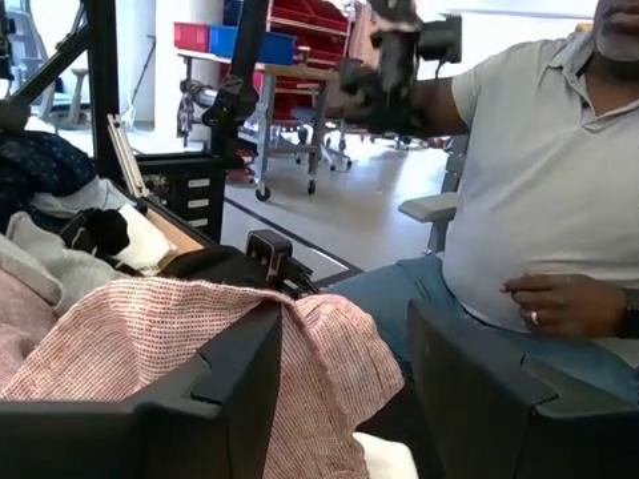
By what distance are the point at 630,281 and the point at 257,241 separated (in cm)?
44.1

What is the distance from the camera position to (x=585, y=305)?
0.47 meters

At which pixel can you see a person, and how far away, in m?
(563, 200), 0.528 m

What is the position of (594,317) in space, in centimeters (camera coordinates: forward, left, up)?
(46.3, -28.9, -8.2)

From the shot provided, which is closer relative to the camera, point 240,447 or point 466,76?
point 240,447

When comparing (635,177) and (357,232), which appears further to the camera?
(357,232)

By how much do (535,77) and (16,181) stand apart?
0.60 m

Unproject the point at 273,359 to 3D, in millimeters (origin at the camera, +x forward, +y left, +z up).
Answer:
(89, 10, -25)

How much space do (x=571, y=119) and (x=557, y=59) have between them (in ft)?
0.26

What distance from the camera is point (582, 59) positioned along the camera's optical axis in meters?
0.52

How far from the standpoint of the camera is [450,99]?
60.4cm

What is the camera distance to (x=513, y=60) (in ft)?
1.89

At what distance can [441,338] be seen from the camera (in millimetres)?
81

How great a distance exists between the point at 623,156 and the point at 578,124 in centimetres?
6.1

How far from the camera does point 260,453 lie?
0.08 meters

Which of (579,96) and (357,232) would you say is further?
(357,232)

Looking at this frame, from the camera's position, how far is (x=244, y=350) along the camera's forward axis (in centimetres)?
7.4

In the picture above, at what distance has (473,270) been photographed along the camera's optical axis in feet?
2.05
